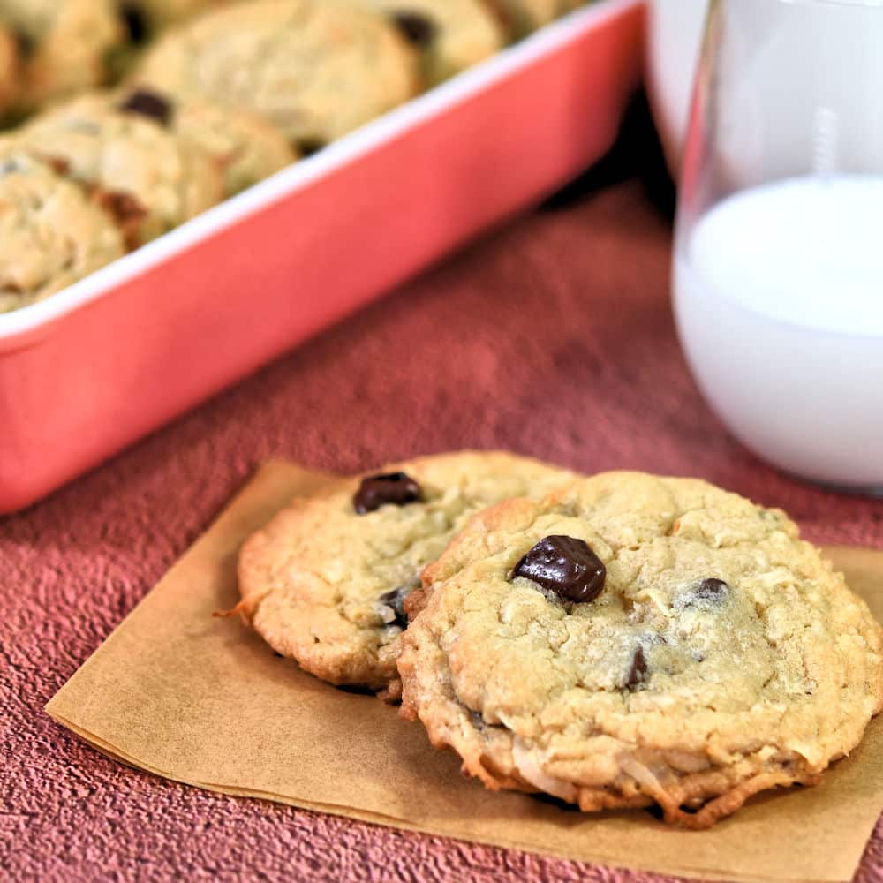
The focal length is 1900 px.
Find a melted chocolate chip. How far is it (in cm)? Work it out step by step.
Location: (564, 569)
Edge pixels: (522, 558), (603, 580)
Apparent size = sqrt((603 - 522)**2 + (580 - 558)**2) = 84 px
Actual size ~ 1.3 cm
Depth = focal length * actual size / apparent size = 1900 * 1.3 / 84 = 29.4 cm
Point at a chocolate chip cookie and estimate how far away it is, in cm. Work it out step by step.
Location: (367, 558)
Edge pixels: (261, 635), (513, 455)
Apparent size = sqrt((513 - 261)**2 + (635 - 455)**2) = 310 px
Actual size ~ 5.4 cm
Depth = focal length * actual size / apparent size = 1900 * 5.4 / 310 = 33.1 cm
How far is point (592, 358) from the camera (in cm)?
42.3
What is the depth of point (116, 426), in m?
0.372
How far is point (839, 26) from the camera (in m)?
0.356
